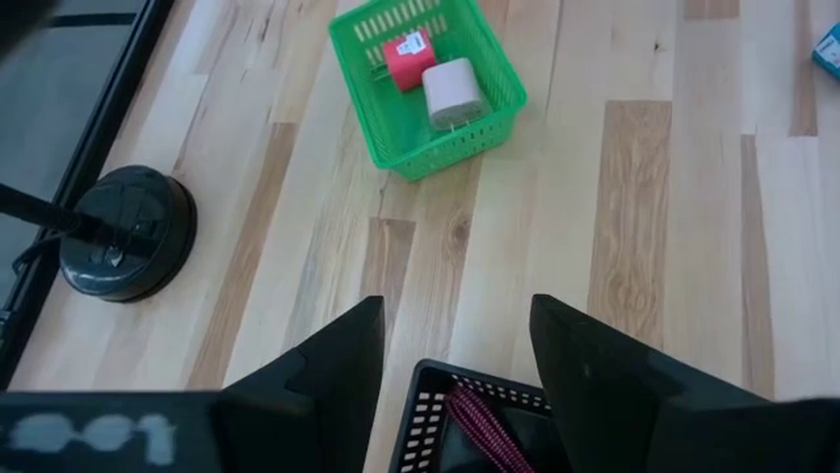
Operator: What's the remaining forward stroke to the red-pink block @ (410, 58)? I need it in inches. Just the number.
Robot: 11.2
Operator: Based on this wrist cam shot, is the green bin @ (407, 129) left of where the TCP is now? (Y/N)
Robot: Y
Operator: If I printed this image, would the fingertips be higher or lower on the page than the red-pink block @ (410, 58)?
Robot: lower
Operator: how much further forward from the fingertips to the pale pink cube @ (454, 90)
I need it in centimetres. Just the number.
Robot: 25.5
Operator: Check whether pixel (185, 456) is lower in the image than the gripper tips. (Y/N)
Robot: Y
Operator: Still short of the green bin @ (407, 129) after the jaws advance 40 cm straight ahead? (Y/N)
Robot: N
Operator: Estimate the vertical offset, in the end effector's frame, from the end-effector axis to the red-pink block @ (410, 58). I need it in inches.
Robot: 3.0 up
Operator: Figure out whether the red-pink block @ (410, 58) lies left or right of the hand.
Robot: left
